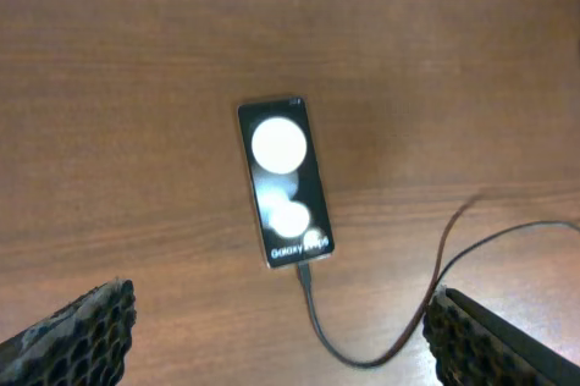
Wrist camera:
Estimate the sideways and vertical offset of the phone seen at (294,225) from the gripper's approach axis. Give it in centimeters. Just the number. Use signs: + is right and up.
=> [0.6, -15.5]
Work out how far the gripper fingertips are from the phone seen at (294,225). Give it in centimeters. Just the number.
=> 30.2
